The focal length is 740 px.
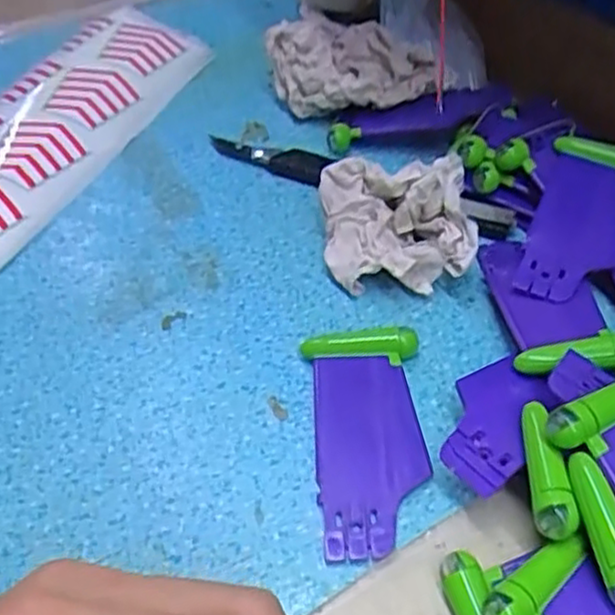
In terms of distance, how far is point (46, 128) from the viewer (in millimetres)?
372

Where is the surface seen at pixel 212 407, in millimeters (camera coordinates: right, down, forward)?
(-35, 37, 274)

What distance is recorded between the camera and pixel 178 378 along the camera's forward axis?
28.6 cm

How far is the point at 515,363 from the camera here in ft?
0.836

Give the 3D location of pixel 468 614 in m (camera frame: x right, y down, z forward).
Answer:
(0.046, 0.088, 0.208)

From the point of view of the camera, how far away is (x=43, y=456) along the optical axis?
265 millimetres

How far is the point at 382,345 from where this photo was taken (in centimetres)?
27.8

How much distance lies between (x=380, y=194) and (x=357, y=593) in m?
0.161

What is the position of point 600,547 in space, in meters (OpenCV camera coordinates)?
(0.082, 0.067, 0.201)

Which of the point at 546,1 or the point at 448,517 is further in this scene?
the point at 546,1

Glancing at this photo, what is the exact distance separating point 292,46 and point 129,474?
248 mm

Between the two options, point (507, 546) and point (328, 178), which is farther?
point (328, 178)

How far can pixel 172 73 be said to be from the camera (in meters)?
0.434

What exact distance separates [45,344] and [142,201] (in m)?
0.093

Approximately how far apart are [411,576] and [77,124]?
0.279 meters

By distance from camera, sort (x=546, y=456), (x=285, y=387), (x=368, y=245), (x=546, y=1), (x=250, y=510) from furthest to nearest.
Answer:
1. (x=546, y=1)
2. (x=368, y=245)
3. (x=285, y=387)
4. (x=250, y=510)
5. (x=546, y=456)

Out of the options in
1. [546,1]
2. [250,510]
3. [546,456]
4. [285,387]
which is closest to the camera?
[546,456]

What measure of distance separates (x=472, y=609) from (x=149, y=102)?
319 mm

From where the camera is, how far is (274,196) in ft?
1.191

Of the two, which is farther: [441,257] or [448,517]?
[441,257]

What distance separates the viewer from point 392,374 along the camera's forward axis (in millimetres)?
272

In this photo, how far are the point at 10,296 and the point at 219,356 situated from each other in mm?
101

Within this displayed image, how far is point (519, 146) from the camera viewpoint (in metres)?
0.322
